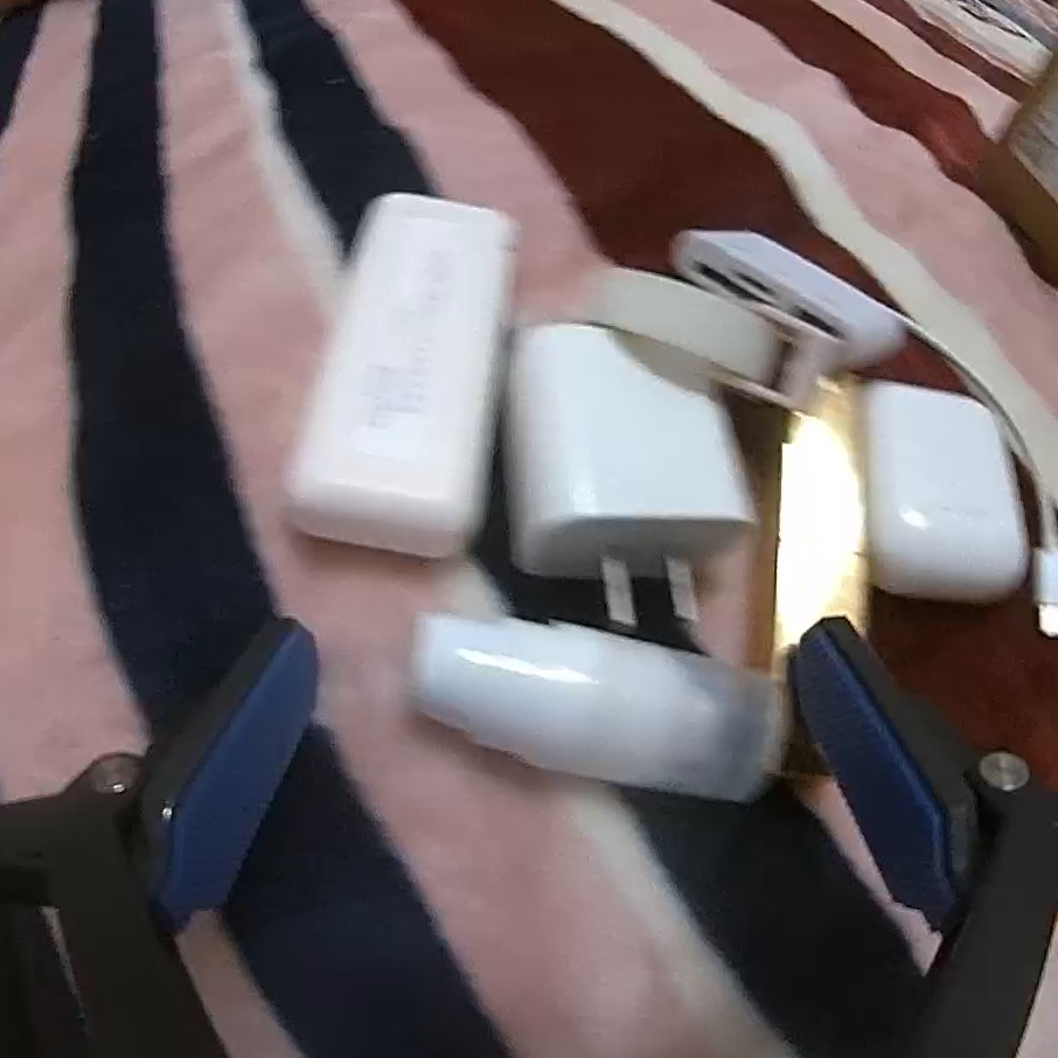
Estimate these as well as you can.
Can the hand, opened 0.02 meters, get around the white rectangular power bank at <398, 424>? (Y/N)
N

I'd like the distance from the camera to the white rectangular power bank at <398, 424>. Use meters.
about 0.129 meters

